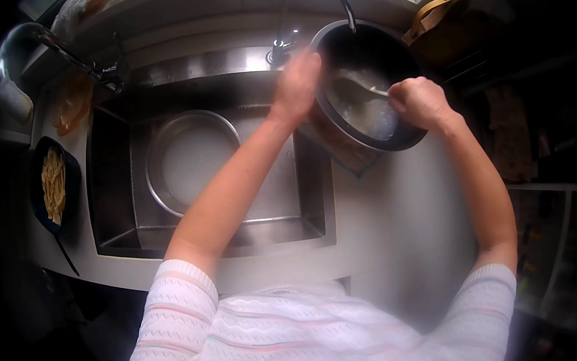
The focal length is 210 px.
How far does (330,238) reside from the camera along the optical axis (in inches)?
16.89

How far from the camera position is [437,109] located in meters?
0.213

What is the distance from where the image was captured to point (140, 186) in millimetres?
537

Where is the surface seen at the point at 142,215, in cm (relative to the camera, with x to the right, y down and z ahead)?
(-45.0, 10.9, 53.7)

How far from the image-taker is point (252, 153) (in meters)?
0.260

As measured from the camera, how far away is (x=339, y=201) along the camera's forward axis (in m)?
0.430

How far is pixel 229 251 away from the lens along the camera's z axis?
0.390 metres

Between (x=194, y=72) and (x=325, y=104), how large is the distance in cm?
61.7

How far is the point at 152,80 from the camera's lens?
24.58 inches

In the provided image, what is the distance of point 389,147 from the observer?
0.274 m

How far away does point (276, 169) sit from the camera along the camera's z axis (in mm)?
600

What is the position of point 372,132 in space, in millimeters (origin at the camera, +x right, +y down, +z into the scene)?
(167, -96, 392)

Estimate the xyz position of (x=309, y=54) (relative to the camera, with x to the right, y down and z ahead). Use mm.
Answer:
(27, -170, 251)

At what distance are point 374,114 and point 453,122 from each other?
19.5cm

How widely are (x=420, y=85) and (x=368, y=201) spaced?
0.267 metres
